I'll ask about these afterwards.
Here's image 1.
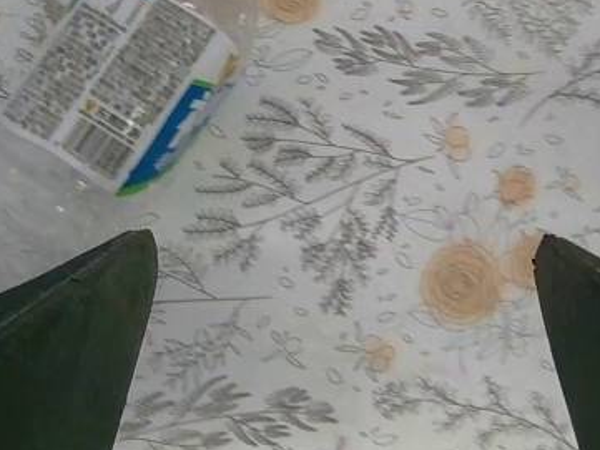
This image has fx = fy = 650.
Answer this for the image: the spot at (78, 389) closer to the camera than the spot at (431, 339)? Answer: Yes
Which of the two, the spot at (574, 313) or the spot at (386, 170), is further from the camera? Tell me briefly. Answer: The more distant is the spot at (386, 170).
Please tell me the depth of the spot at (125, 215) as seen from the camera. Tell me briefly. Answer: 0.298 m.
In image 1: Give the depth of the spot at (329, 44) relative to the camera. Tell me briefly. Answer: The camera is 0.304 m from the spot at (329, 44).
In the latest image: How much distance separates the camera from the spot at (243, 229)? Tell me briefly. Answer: Estimated at 0.304 m.
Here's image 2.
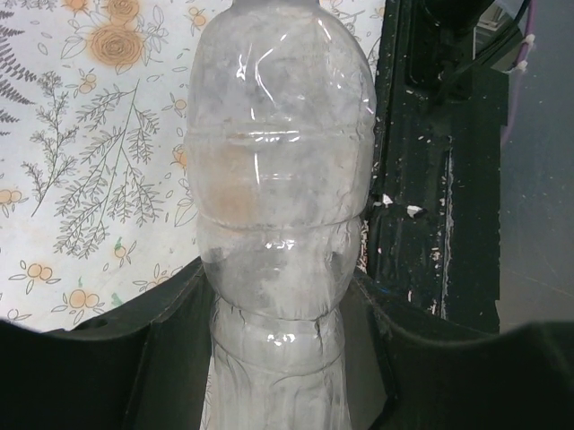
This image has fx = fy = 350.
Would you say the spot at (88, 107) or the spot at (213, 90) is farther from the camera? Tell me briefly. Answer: The spot at (88, 107) is further.
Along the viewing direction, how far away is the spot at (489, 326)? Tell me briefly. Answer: I'd say 0.303 m.
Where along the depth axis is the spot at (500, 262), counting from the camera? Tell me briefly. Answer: About 0.320 m.
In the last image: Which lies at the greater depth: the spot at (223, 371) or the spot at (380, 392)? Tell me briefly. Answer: It's the spot at (223, 371).
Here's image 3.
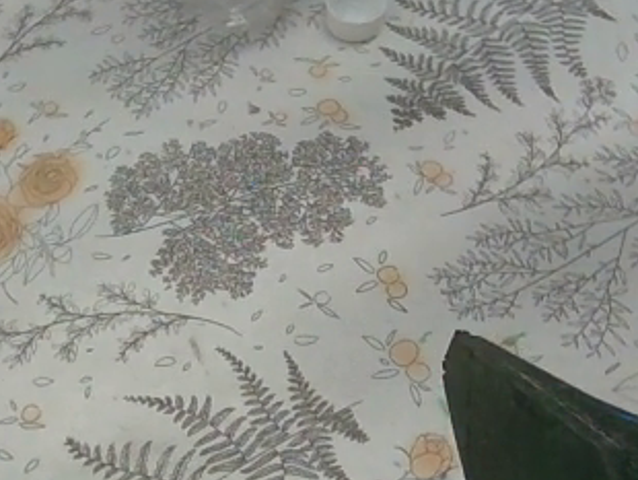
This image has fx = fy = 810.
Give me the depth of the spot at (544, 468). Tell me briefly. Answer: Estimated at 0.110 m.
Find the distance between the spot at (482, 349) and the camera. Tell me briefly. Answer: That's 0.140 m.
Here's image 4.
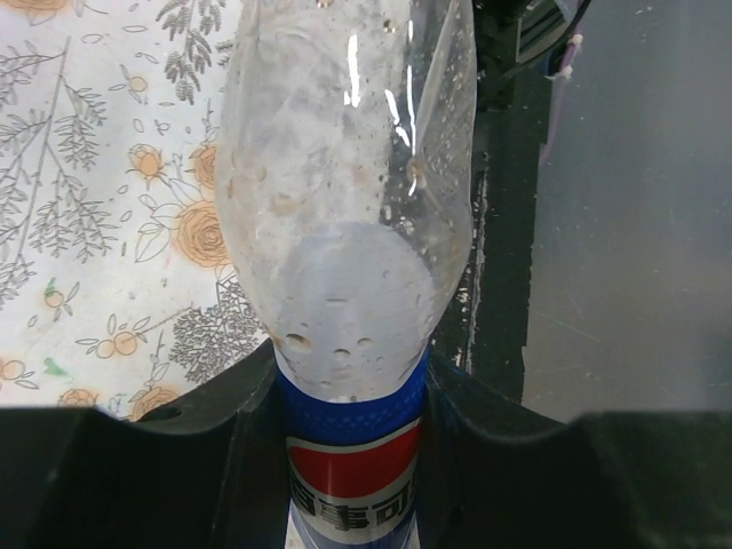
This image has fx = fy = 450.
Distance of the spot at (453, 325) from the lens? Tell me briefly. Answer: 0.335 m from the camera.
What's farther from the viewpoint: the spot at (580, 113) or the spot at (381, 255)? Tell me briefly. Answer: The spot at (580, 113) is further.
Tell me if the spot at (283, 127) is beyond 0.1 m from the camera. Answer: No
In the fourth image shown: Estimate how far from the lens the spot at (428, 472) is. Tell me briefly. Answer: I'd estimate 0.089 m.
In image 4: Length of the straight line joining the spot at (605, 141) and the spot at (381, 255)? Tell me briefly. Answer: Best guess: 0.449 m.
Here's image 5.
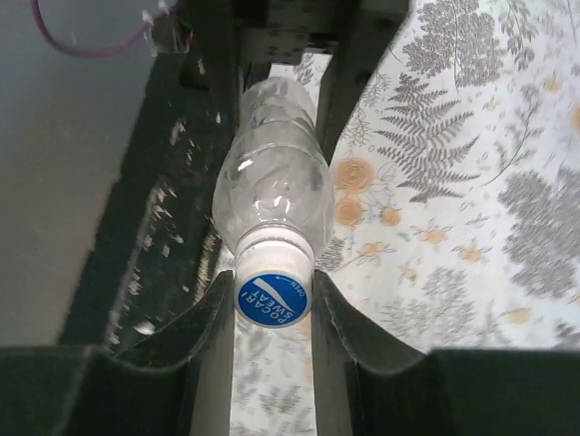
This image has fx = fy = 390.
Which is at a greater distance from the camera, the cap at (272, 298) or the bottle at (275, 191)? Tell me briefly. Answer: That's the bottle.
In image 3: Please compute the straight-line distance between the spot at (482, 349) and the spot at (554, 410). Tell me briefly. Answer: 0.032 m
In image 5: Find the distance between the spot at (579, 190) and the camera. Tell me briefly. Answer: Its depth is about 0.362 m.
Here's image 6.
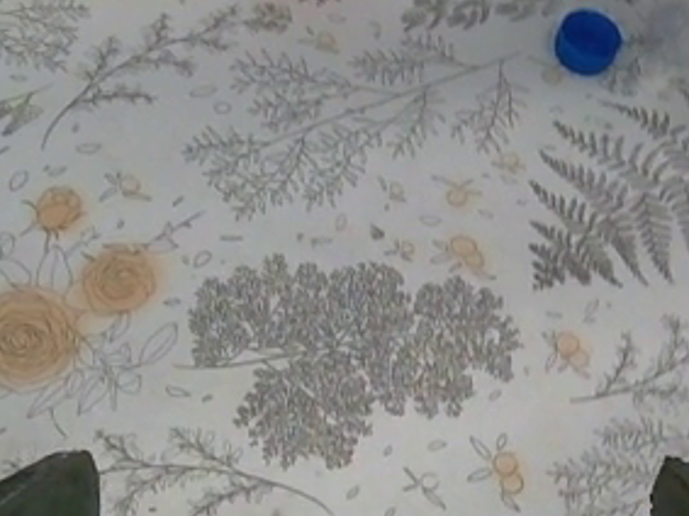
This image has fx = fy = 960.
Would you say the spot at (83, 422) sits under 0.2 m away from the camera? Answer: No
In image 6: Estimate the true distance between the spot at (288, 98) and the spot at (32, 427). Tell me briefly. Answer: ~0.179 m
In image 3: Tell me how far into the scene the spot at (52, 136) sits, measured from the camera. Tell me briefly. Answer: I'd say 0.386 m.
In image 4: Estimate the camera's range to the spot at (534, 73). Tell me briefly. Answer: 0.398 m from the camera.
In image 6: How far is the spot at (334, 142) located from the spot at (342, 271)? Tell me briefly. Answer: Roughly 0.063 m in a straight line.
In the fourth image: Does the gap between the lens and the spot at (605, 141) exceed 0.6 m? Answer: No
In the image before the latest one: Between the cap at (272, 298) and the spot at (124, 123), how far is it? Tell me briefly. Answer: roughly 0.405 m
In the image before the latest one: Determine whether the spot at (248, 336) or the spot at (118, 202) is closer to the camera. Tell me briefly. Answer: Going with the spot at (248, 336).
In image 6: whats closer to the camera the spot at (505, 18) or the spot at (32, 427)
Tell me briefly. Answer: I'd say the spot at (32, 427).
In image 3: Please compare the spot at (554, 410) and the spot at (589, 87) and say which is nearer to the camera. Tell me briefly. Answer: The closer one is the spot at (554, 410).
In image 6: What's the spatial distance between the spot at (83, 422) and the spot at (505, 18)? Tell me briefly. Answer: About 0.277 m.
